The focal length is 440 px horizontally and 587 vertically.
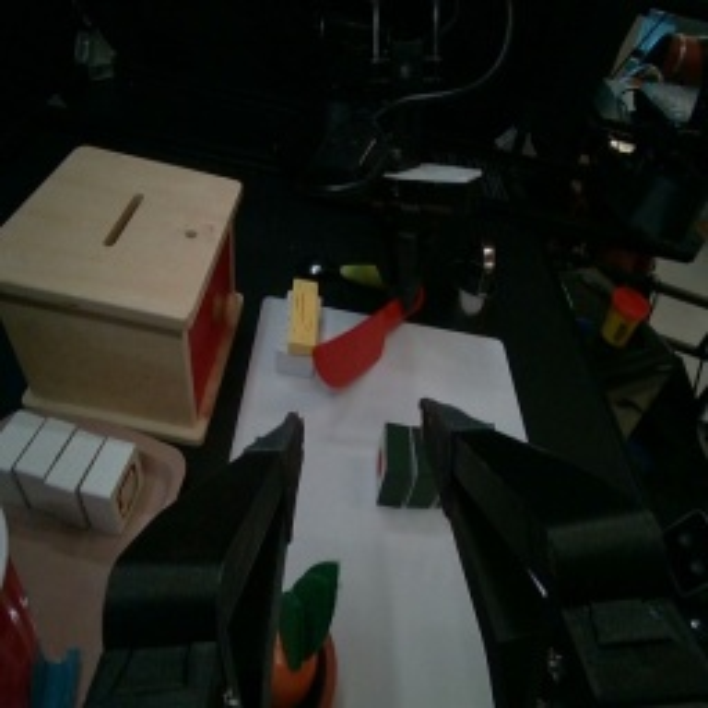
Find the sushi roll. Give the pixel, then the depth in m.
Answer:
(402,466), 0.343 m

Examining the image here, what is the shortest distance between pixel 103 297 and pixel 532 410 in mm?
407

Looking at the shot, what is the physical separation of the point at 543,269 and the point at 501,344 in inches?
6.58

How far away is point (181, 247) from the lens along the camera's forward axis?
343 millimetres

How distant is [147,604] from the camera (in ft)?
0.23

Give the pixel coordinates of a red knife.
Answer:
(360, 338)

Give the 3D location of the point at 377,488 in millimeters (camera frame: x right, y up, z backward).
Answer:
(19, -84, -372)

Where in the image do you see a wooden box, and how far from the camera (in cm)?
[125,264], 32.2 cm

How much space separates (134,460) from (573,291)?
739 mm

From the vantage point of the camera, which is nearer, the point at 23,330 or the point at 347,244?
the point at 23,330

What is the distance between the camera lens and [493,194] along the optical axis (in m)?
0.68

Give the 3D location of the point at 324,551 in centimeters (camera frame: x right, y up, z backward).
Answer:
(-2.3, -11.4, -33.9)

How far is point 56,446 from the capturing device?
0.30 metres

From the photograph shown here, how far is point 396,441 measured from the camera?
35.5cm

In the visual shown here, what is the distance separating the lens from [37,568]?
0.29 meters

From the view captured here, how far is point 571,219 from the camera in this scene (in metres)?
0.67

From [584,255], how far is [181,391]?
2.310 ft

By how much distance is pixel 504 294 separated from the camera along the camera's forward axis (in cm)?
57.1

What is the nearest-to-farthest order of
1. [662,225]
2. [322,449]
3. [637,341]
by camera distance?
[322,449], [662,225], [637,341]

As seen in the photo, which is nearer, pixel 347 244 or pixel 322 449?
pixel 322 449
